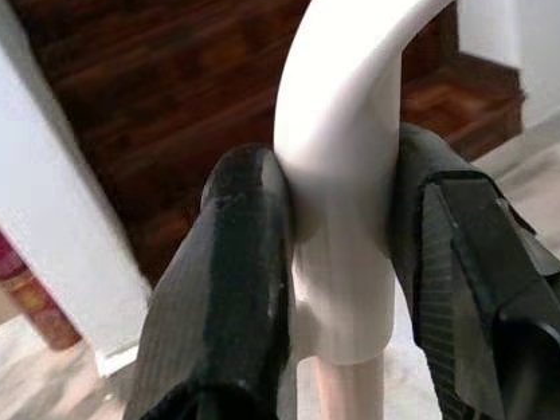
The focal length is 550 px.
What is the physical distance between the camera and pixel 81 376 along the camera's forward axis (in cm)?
114.7

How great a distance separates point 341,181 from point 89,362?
1.208 meters

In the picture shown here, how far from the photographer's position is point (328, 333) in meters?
0.109

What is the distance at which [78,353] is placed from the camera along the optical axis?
120.2 cm

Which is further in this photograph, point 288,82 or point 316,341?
point 316,341

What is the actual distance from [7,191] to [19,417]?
1.804ft

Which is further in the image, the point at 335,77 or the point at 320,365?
the point at 320,365

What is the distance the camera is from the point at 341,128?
0.246 feet

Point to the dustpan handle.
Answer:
(383, 91)

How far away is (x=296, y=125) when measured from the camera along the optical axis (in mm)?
79

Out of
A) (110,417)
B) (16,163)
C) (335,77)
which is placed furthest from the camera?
(110,417)

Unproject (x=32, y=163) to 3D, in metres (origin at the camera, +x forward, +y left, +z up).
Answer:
(0.804, 0.364, 0.070)

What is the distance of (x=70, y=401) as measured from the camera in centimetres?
110.2

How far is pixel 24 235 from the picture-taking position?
84.6 cm

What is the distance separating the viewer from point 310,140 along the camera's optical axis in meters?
0.078

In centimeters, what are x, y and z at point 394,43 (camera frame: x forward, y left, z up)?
(6.5, -1.4, 2.1)

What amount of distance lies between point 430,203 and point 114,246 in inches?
34.93
